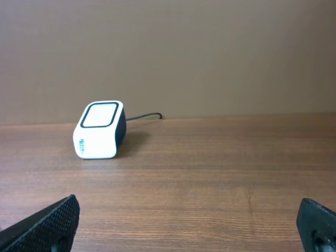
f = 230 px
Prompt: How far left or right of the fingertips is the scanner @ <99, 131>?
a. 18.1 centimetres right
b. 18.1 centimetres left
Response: b

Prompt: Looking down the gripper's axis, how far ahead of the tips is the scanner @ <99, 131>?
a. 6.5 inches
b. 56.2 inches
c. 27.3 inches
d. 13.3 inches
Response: d

